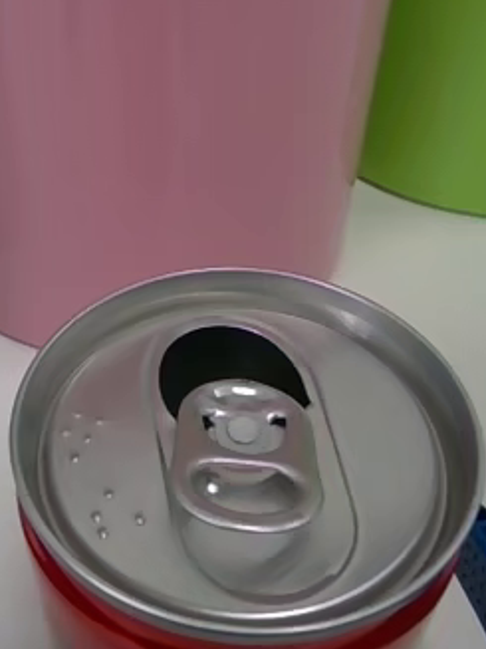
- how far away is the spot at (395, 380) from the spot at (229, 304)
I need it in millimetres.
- ~24 mm
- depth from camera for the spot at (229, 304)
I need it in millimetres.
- About 104 mm from the camera.
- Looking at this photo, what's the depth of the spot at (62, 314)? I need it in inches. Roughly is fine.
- Its depth is about 9 in.
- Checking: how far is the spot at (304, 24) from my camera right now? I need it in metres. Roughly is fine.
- Roughly 0.18 m from the viewpoint.
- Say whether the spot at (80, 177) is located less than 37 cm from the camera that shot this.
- Yes.
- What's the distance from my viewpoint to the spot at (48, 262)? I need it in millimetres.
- Its depth is about 212 mm.
